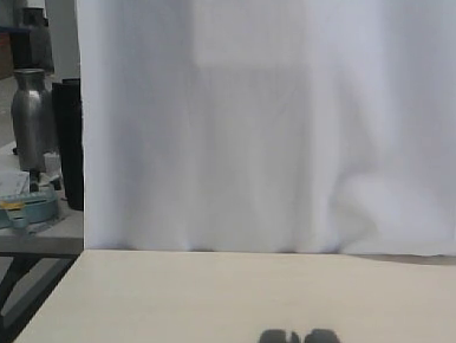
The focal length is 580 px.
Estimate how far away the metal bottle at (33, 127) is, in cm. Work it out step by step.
Real size ≈ 18.3 cm
Edges: (29, 69), (36, 172)
Apparent size = √((36 − 29)² + (172 − 69)²) = 103 px
Distance from the camera = focal length × real size / apparent size = 580 × 18.3 / 103 = 103.0 cm
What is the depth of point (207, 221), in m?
0.712
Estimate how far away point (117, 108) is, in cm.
65.4
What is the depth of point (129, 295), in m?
0.628
